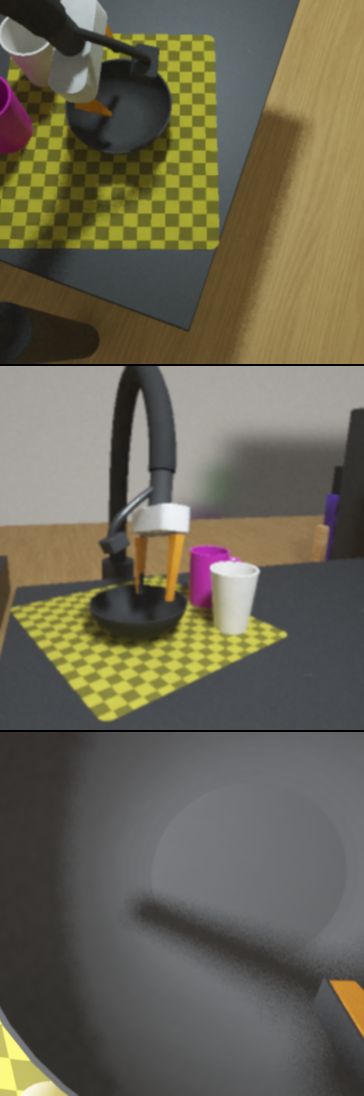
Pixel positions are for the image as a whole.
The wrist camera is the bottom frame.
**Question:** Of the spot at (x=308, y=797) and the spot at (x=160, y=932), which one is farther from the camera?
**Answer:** The spot at (x=160, y=932) is deeper.

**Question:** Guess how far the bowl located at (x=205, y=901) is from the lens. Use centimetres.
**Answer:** It's 15.6 cm away.

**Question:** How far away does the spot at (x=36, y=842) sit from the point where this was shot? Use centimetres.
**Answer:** 13.1 cm or so.

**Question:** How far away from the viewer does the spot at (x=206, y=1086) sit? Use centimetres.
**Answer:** Looks like 15.5 cm.

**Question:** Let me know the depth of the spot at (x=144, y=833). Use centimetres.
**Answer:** I'd say 14.8 cm.

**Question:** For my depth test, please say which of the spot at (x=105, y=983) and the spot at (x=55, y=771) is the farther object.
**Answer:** The spot at (x=105, y=983) is the farther one.

